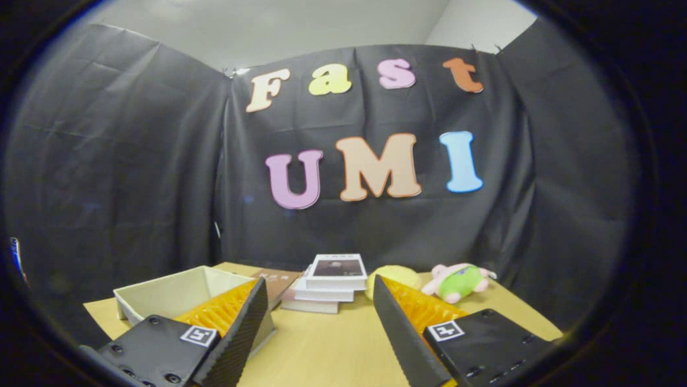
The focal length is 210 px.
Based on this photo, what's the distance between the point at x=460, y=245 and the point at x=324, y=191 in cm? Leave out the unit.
70.9
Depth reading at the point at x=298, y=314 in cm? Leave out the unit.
46.6
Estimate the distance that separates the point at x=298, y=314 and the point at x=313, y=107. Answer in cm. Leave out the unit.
110.0
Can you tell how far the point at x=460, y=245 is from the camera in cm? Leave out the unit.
83.9
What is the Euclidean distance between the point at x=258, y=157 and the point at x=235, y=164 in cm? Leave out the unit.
14.4
